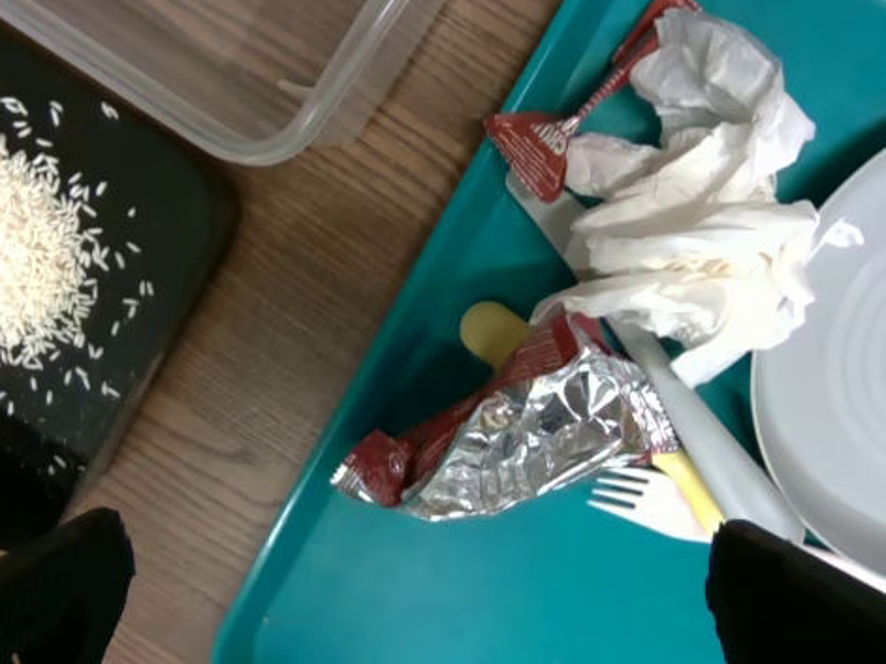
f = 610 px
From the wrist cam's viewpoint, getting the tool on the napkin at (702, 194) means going up.
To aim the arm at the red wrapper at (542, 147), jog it 41 millimeters right and 36 millimeters up.
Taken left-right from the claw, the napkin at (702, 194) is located 87 millimeters right.
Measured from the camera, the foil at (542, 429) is 192 millimeters away.
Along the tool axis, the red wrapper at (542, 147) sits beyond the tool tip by 140 millimeters.
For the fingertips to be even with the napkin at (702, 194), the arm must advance 116 millimeters.
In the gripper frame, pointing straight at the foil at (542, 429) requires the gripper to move down.
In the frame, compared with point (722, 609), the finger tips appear higher.
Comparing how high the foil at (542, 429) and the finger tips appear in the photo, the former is higher.
